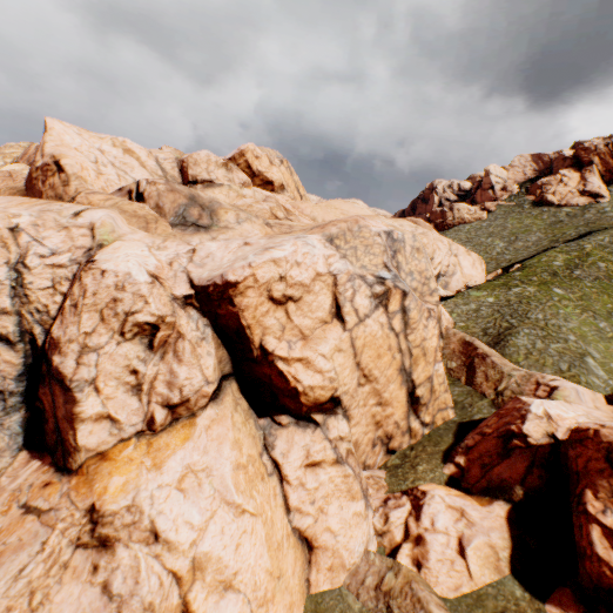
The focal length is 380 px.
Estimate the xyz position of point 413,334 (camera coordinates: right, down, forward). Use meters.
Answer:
(7.02, 1.73, 24.92)

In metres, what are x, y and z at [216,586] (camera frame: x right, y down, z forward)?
(-3.42, 10.53, 14.76)

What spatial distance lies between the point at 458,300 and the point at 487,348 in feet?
35.9

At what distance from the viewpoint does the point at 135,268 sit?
765 inches

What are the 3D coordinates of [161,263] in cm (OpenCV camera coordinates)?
(-855, -258, 2183)

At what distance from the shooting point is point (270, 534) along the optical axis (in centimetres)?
1724

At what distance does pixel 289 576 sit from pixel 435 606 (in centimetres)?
602

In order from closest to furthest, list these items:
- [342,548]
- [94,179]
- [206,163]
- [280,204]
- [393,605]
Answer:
[393,605], [342,548], [94,179], [280,204], [206,163]

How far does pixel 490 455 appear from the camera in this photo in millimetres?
22898

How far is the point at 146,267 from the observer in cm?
2010

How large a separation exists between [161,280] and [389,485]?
706 inches

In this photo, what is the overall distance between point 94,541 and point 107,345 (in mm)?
8135

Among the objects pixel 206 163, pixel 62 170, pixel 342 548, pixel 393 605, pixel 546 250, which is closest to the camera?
pixel 393 605

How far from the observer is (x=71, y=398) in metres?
17.4

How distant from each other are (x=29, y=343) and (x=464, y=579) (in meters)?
25.0

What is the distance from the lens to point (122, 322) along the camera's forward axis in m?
18.4

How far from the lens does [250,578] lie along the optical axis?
15.4m

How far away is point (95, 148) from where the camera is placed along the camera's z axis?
113ft

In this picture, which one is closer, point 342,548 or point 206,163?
point 342,548

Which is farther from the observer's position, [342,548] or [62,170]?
[62,170]

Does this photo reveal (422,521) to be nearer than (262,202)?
Yes

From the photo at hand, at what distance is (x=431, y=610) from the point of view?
15.8 m

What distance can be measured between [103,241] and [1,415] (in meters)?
11.0
